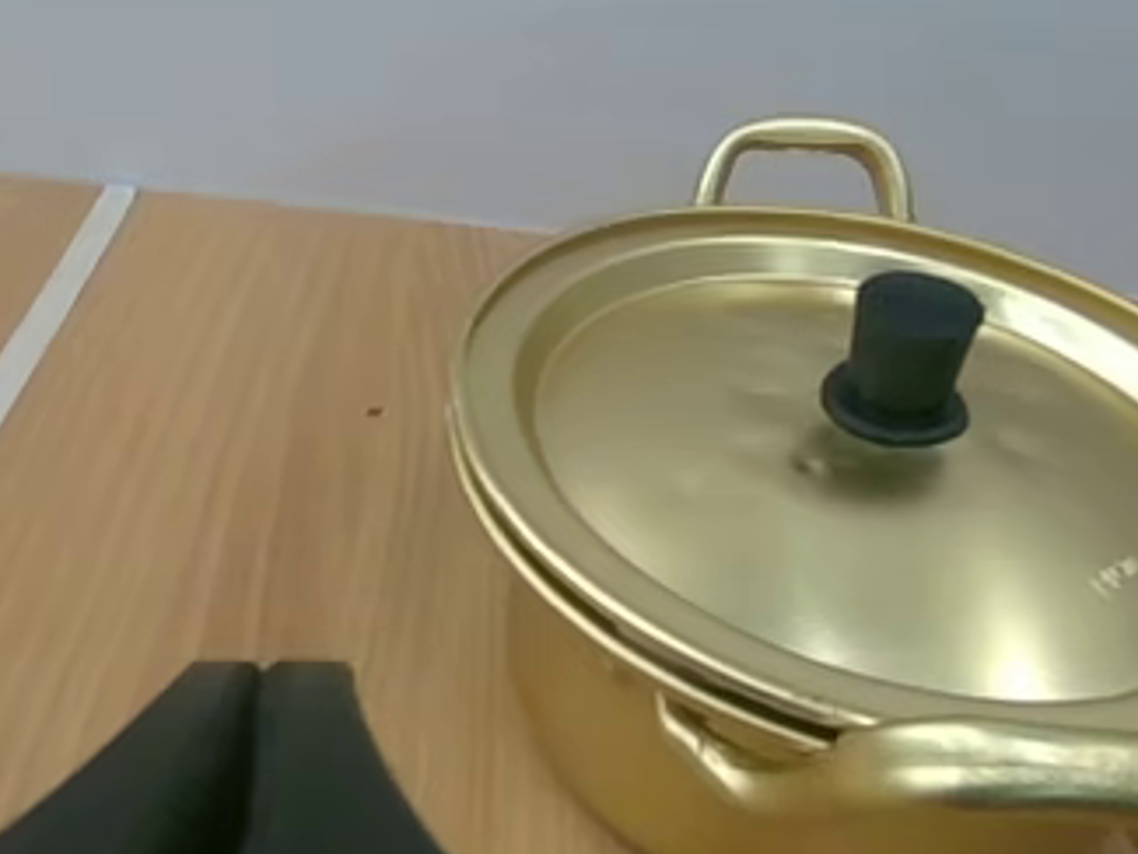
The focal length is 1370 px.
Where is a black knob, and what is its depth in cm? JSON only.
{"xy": [891, 397], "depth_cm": 25.5}
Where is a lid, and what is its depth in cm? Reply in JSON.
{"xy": [873, 470], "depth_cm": 24.9}
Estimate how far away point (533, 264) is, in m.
0.304
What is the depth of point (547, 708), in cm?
27.0
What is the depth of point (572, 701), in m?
0.255
